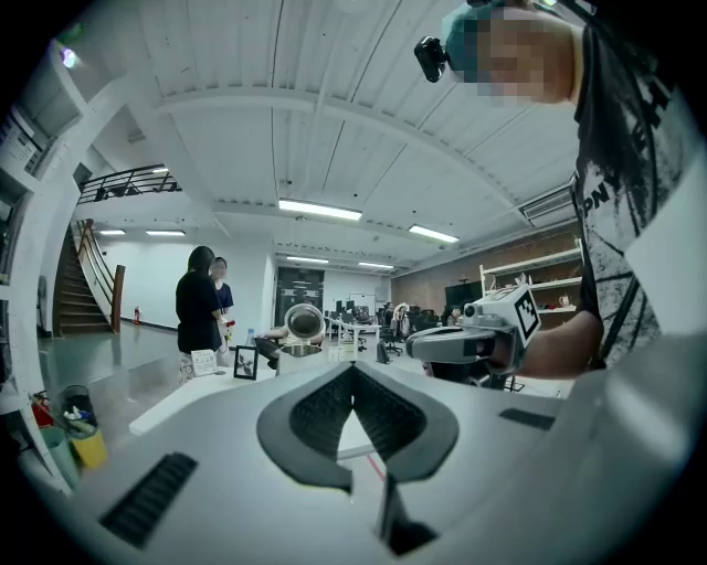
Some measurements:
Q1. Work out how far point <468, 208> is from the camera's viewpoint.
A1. Around 2518mm.

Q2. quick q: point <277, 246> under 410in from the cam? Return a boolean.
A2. True

